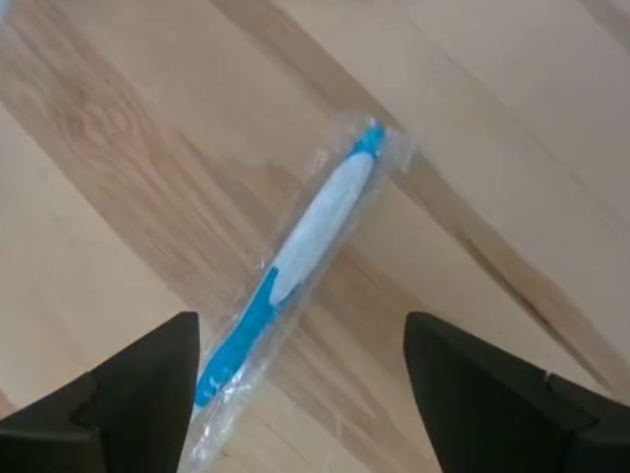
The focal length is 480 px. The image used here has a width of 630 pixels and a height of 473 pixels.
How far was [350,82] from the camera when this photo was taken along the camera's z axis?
0.175 meters

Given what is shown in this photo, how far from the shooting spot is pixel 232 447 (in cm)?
17.7

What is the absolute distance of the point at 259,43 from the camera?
179 millimetres

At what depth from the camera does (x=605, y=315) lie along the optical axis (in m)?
0.163

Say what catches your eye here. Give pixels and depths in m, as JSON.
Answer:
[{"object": "blue toothbrush", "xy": [300, 268], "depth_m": 0.169}]

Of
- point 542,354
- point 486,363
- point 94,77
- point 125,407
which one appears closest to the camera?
point 125,407

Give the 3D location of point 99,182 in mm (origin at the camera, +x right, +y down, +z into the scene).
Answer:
(-88, -22, 187)

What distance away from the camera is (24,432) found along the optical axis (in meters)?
0.049

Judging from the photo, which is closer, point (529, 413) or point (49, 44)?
point (529, 413)

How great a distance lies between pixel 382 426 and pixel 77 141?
164 mm

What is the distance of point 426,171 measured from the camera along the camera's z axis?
171mm

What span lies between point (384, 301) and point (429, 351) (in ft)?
0.252

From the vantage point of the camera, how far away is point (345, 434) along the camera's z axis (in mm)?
172

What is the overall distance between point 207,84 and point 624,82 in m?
0.142

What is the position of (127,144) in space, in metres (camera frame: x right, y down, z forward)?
(-0.076, -0.037, 0.186)

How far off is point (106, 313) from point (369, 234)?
4.31 inches

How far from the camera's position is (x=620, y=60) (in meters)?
0.164

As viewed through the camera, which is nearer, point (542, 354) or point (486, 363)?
point (486, 363)
